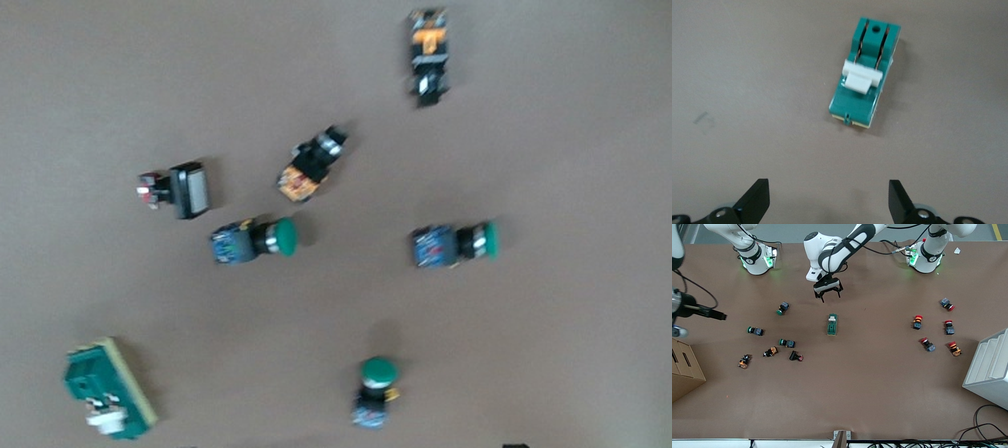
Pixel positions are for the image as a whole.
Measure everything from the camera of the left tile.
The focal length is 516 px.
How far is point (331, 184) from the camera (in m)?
0.503
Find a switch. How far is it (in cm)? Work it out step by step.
Position in the image: (109, 390)
Endpoints: (82, 348), (133, 438)
Apparent size = sqrt((133 - 82)**2 + (438 - 348)**2) = 103 px
Actual size ~ 12.1 cm
Depth = focal length * actual size / apparent size = 516 * 12.1 / 103 = 60.6 cm
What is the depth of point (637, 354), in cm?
56.0
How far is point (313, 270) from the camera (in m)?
0.539
